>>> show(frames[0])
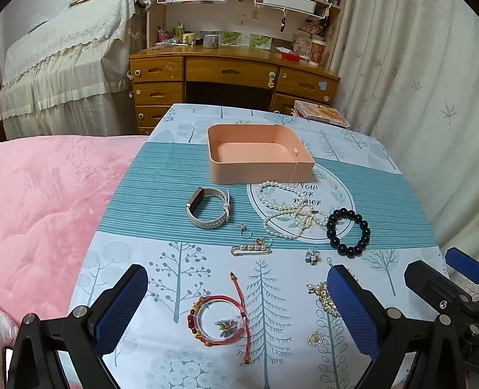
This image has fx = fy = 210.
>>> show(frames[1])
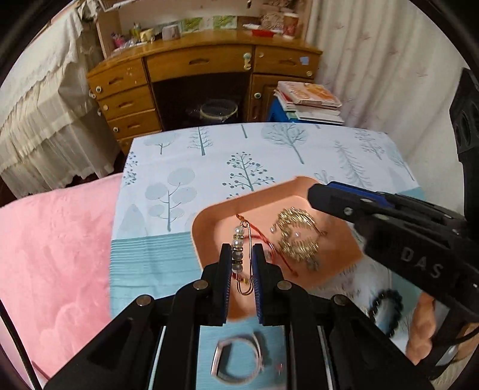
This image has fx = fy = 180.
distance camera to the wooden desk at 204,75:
0.736 m
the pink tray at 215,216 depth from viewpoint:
0.229 m
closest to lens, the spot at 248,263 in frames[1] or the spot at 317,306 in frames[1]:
the spot at 317,306 in frames[1]
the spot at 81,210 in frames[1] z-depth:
0.374 m
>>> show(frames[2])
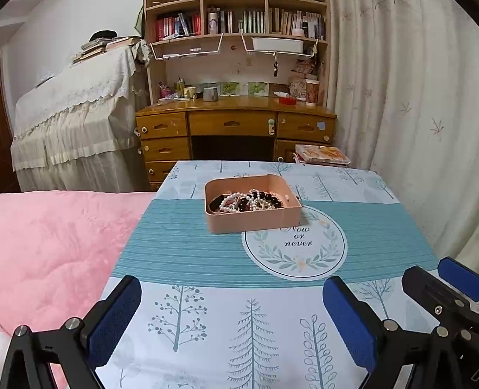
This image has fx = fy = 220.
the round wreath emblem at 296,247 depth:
0.366 m
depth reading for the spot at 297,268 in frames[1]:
0.214 m
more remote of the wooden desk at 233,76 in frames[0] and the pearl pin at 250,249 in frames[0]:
the wooden desk
